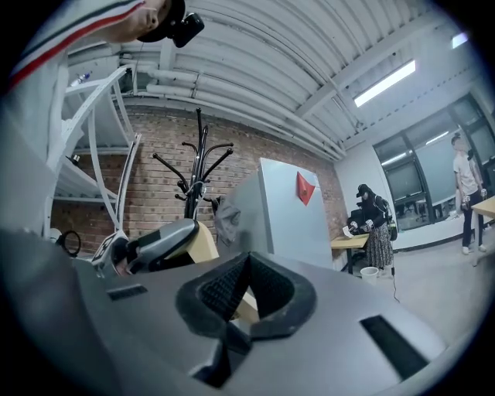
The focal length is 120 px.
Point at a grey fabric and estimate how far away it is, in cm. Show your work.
Pixel: (227, 215)
Edges: (221, 240), (231, 204)
Size in pixels = √((231 − 221)² + (240 − 204)²) = 37 px
Actual size ≈ 15.4 cm
Distance from the camera = focal length × actual size ÷ size in pixels = 120 × 15.4 ÷ 37 = 49.9 cm
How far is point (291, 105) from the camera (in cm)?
154.2
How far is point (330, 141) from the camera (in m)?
1.910
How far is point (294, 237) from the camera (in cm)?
50.1
